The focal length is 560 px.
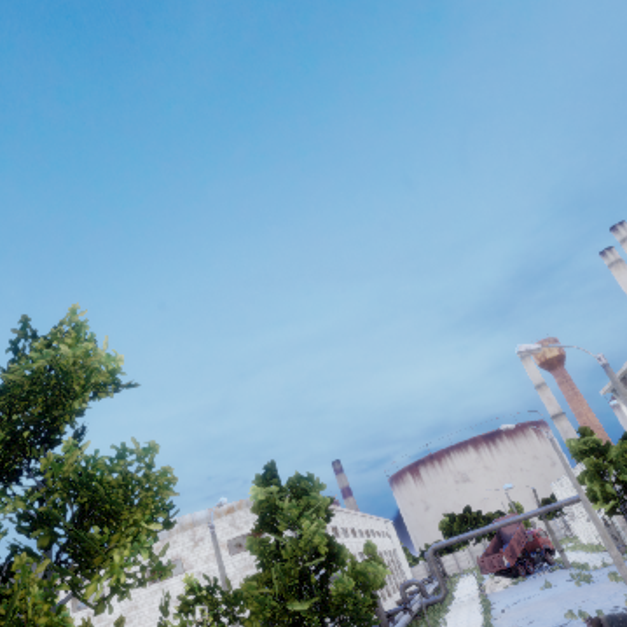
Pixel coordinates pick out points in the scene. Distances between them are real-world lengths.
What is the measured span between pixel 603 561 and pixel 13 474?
54143mm

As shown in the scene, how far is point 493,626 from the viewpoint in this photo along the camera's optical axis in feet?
110

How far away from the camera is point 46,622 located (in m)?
6.30

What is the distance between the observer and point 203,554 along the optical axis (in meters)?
38.4

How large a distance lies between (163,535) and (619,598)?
91.3ft

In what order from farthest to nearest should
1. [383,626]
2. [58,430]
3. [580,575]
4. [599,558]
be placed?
[599,558] → [580,575] → [383,626] → [58,430]

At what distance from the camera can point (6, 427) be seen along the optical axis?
291 inches

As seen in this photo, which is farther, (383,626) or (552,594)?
(552,594)

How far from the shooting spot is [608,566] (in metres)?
45.1

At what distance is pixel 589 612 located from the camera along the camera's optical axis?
1146 inches

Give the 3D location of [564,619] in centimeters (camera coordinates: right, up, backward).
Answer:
(1220, -1525, -2933)

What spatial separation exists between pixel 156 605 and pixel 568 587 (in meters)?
28.5

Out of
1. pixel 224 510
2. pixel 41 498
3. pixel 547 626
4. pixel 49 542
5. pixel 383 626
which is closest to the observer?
pixel 49 542

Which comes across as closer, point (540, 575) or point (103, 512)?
point (103, 512)

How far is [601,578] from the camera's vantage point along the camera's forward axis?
39.6 meters

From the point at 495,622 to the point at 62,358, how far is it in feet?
118

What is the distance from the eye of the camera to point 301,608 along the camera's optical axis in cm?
1780

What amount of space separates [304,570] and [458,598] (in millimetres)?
49121

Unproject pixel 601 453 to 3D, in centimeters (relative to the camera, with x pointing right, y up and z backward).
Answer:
(2345, -1171, -4930)

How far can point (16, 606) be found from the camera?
630 cm

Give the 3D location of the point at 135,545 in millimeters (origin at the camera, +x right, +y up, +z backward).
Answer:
(-2432, -3115, -7267)

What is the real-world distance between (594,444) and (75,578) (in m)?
51.6

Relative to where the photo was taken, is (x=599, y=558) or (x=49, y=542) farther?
(x=599, y=558)
